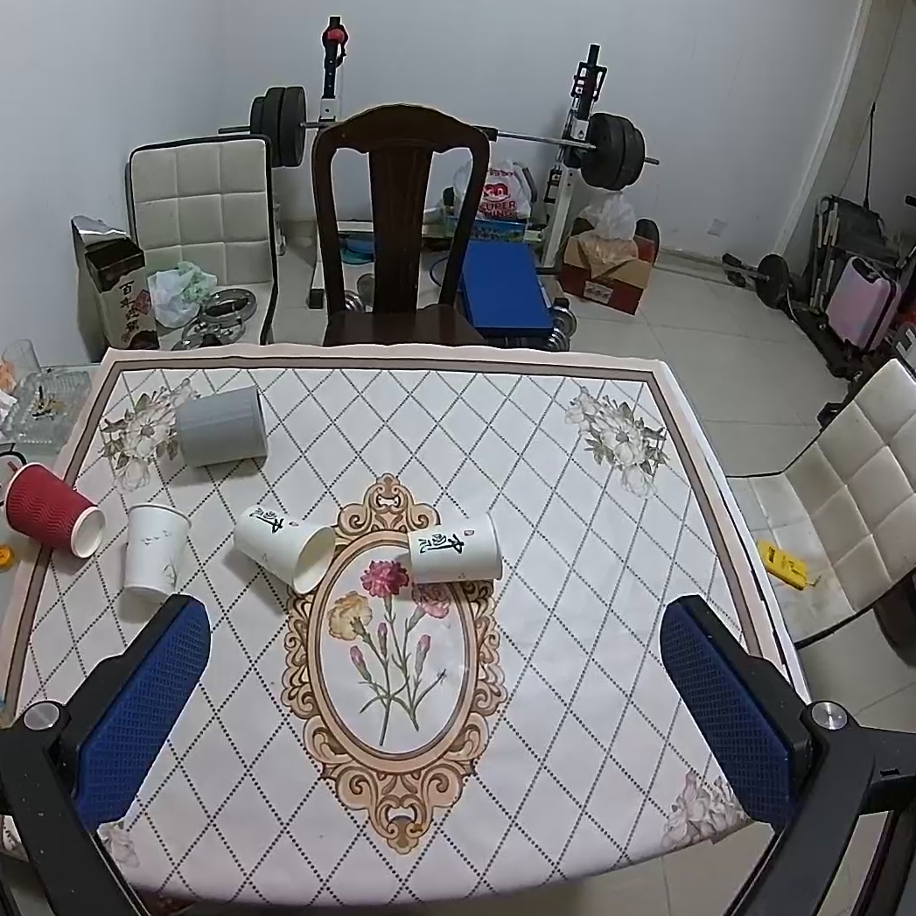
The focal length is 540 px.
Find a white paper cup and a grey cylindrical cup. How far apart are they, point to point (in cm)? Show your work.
White paper cup: pixel (296, 551), depth ≈ 49.7 cm
Grey cylindrical cup: pixel (218, 429), depth ≈ 58.5 cm
Difference in the image plane ≈ 16.7 cm
Depth difference = 58.5 − 49.7 = 8.8 cm
Distance = √(difference in the image plane² + depth difference²) = √(16.7² + 8.8²) = 18.9 cm
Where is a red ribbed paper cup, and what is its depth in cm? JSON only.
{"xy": [47, 507], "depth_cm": 48.5}
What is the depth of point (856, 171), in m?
2.13
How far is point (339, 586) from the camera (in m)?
0.55
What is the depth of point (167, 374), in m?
0.73
